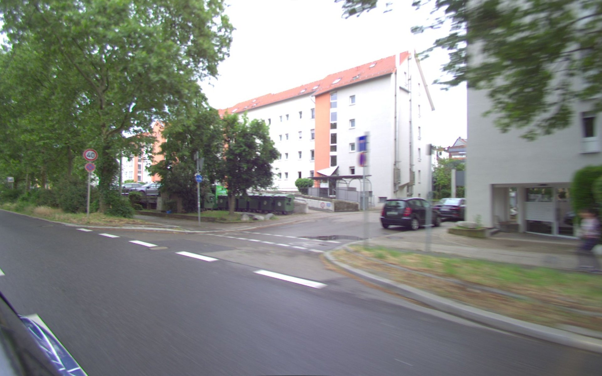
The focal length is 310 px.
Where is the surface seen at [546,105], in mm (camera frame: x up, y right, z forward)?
(1979, 6247, 7799)

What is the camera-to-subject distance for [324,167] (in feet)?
123

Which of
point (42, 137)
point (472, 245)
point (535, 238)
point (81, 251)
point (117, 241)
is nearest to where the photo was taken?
point (81, 251)

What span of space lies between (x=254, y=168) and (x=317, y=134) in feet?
65.4

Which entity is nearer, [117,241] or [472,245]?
[117,241]

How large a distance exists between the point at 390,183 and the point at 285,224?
713 inches

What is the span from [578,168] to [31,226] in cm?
2453

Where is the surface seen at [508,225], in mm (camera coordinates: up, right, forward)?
(-1943, 10963, 16183)

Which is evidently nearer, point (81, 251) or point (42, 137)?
point (81, 251)

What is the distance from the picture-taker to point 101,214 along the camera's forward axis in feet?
54.8

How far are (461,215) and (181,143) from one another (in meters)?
21.2

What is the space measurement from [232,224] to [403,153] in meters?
22.5

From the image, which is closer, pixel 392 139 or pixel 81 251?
pixel 81 251

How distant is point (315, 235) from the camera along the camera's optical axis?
44.3ft

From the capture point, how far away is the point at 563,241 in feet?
41.2

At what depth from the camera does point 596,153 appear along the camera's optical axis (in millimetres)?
11470

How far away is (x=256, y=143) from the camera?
1873 cm

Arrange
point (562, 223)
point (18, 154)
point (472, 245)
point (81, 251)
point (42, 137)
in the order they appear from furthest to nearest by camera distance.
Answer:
1. point (18, 154)
2. point (42, 137)
3. point (562, 223)
4. point (472, 245)
5. point (81, 251)

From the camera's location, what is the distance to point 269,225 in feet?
57.1

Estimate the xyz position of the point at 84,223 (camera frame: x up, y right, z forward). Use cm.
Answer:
(-169, -1015, 1498)

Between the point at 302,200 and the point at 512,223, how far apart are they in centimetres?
1494

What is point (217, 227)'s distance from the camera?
16850 millimetres

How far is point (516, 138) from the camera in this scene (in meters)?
13.1
